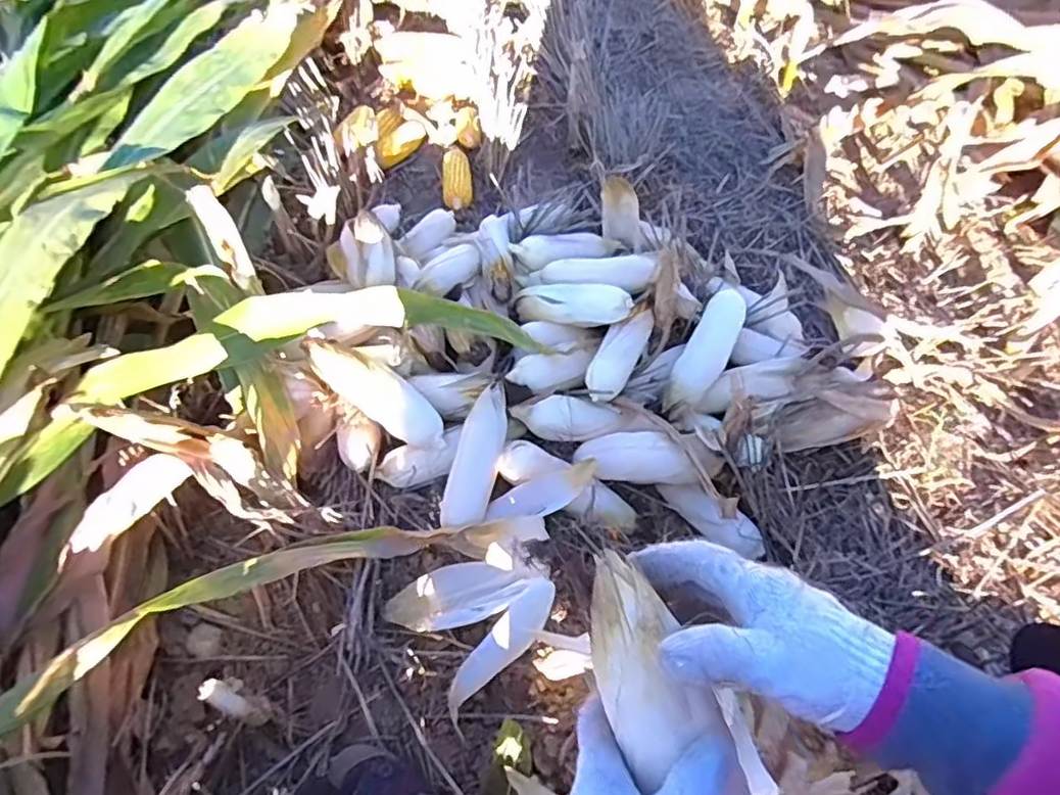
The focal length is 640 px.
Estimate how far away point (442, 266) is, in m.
1.010
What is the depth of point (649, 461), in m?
0.842
